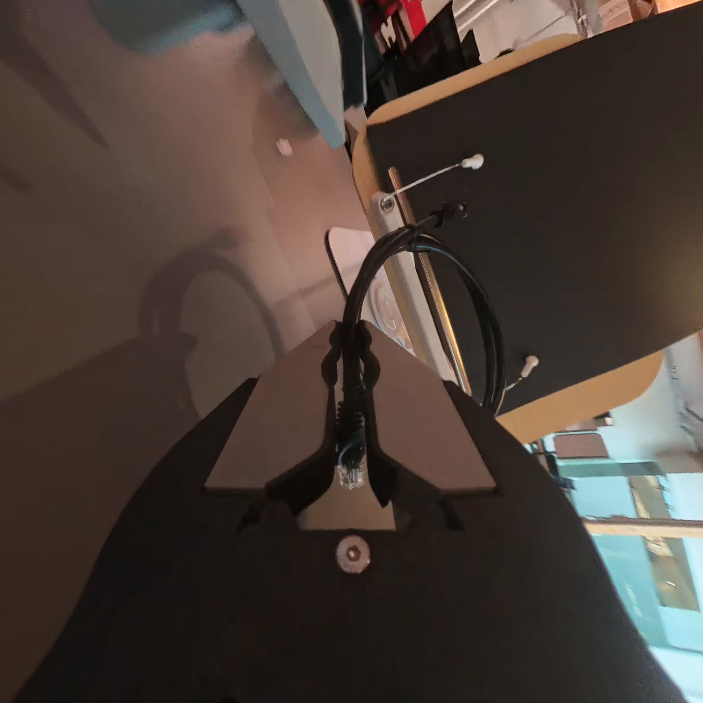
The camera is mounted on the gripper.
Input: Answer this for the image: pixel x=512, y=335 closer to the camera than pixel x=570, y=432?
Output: Yes.
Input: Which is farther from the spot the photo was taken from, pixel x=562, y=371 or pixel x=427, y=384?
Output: Pixel x=562, y=371.
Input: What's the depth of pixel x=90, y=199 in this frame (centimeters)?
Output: About 14.3 centimeters.
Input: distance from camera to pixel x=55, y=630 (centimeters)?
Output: About 10.1 centimeters.
